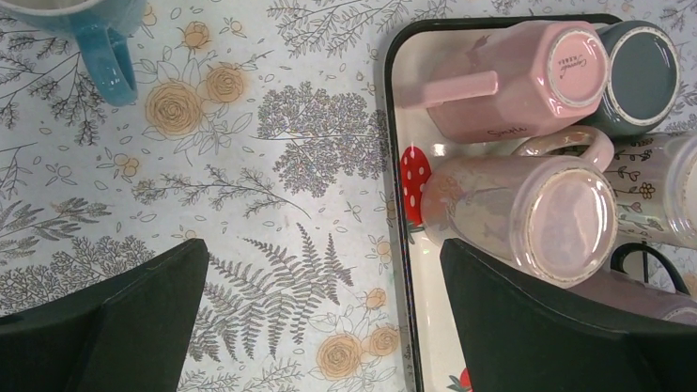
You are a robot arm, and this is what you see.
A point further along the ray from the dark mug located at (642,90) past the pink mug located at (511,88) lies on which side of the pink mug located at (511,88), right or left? left
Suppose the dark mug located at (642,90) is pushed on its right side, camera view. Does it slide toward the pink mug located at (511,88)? yes
